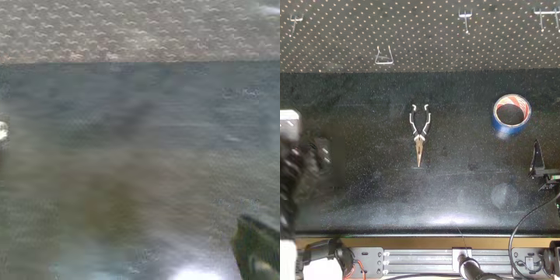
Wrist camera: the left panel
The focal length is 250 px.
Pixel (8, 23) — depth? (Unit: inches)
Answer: 11.0 inches
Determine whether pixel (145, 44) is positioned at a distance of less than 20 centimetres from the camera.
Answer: no
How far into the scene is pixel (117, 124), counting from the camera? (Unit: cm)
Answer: 35.4 centimetres
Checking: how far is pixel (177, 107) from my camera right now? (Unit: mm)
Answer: 367 millimetres
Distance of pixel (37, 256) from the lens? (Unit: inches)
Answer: 10.6 inches
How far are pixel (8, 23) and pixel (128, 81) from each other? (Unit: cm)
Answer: 16.9 centimetres
